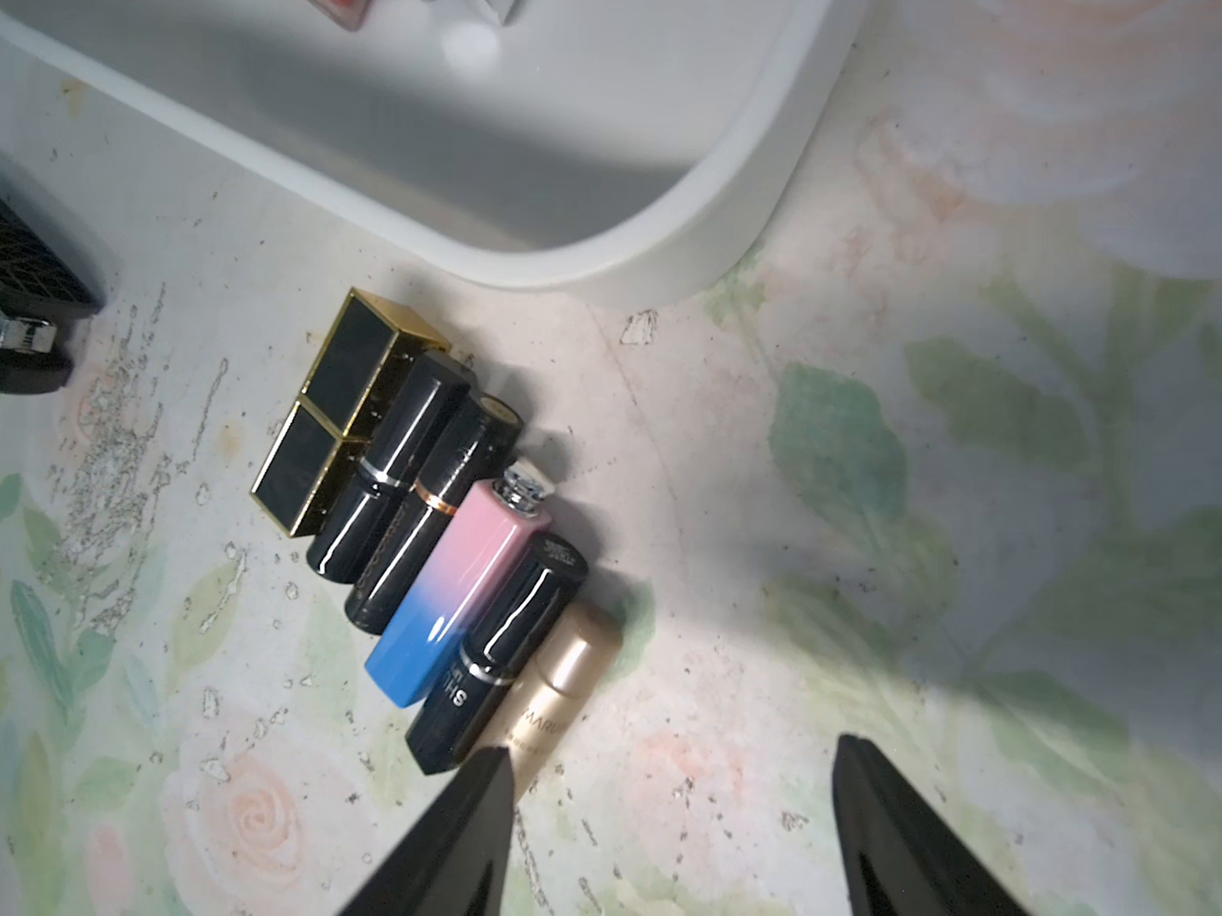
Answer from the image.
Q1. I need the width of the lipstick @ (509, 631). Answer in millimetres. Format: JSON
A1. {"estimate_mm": 18}

